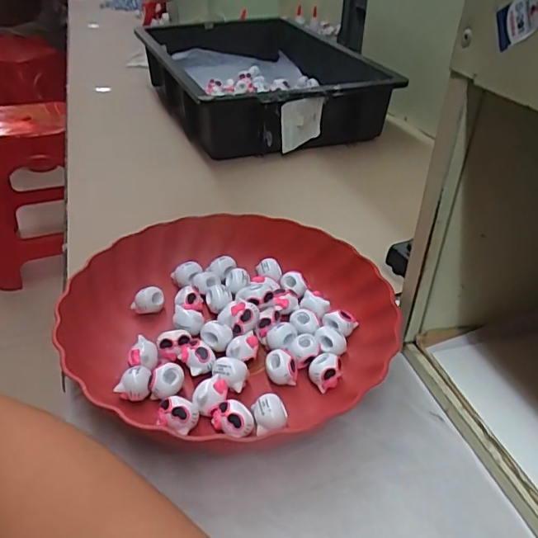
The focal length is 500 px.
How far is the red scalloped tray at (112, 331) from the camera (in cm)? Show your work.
Endpoints: (52, 331), (400, 324)
True span ≈ 27.1 cm
Span in the image = √((400 - 52)² + (331 - 324)²) = 348 px
Depth = focal length × true span / span in the image = 500 × 27.1 / 348 = 38.9 cm
